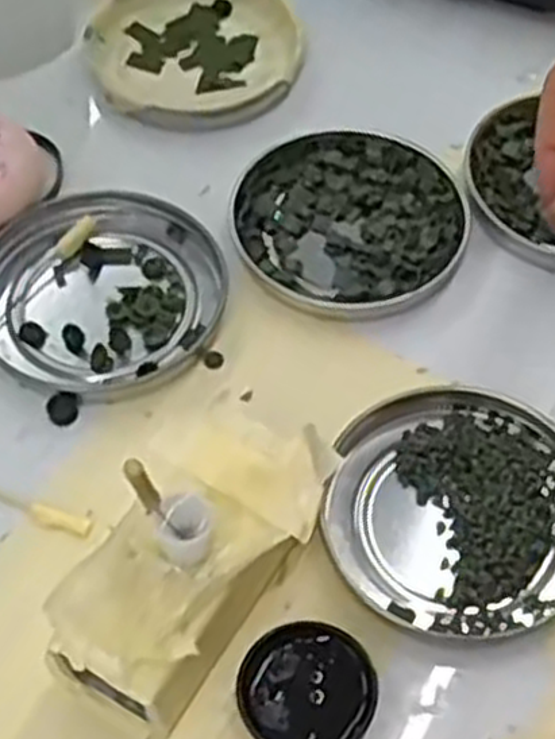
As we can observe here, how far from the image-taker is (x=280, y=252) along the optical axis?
1.136ft

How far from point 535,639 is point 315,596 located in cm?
6.2

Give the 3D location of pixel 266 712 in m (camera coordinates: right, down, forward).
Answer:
(-0.003, 0.089, 0.255)

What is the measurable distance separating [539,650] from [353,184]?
0.577ft

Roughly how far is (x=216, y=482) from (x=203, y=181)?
0.475 feet

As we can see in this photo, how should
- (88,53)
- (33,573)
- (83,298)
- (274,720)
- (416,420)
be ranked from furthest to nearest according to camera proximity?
(88,53), (83,298), (416,420), (33,573), (274,720)

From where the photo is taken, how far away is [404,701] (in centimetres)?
25.9

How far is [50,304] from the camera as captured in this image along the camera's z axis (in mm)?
335

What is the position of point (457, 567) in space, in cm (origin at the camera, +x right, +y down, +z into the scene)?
(5.1, 5.6, 27.8)

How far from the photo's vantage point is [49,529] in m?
0.287

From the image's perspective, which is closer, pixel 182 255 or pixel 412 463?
pixel 412 463

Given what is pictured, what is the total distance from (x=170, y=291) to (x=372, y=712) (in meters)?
0.153

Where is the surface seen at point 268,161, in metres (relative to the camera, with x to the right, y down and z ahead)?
(-0.003, -0.073, 0.365)

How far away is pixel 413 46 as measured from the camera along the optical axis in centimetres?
41.9

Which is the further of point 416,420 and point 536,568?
point 416,420

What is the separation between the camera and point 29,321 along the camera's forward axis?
0.328 metres

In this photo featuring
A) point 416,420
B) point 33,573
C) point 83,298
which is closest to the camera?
point 33,573

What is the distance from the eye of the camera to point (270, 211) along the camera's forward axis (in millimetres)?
354

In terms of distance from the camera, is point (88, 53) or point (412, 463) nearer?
point (412, 463)

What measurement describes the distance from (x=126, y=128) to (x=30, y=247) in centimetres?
6.4

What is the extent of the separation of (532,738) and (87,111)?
0.883ft

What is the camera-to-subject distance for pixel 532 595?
275 mm

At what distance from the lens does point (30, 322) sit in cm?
32.7
